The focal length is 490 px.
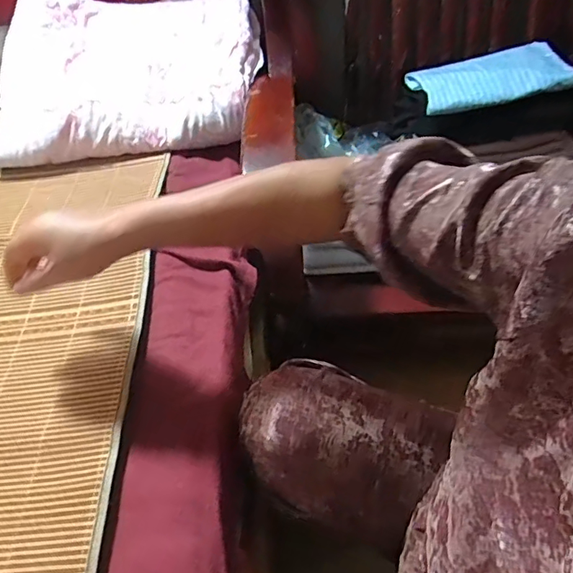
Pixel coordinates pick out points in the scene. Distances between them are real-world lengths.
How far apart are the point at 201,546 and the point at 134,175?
55.2cm

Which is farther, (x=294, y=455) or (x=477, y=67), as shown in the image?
(x=477, y=67)

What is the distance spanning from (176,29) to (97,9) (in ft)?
0.552

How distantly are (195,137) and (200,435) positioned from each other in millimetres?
491

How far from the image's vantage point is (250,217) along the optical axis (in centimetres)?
43.9

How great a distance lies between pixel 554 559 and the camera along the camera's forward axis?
0.256 metres

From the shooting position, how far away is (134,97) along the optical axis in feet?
2.613

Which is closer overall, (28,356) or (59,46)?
(28,356)

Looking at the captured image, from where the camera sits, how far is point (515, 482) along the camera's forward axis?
283 millimetres

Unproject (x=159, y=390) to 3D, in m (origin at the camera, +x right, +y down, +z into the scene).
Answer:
(-0.140, 0.114, 0.533)

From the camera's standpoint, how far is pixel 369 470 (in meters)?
0.481

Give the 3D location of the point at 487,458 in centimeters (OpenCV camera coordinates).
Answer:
(12.4, 10.6, 30.0)

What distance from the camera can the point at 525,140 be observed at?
33.19 inches

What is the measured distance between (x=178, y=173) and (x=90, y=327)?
300 millimetres

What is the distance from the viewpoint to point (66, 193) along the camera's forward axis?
785 millimetres

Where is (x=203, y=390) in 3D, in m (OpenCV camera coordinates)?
(-0.094, 0.117, 0.547)

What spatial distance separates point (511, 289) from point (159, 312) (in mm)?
432

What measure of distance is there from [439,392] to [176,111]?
70.5cm

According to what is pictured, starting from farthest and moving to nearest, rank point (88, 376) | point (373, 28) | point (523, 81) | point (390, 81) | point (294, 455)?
point (390, 81) > point (373, 28) > point (523, 81) > point (88, 376) > point (294, 455)

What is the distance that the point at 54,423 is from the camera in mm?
517

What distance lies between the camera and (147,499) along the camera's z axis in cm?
46.4

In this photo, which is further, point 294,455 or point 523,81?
point 523,81

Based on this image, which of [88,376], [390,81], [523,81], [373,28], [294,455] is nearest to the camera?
[294,455]
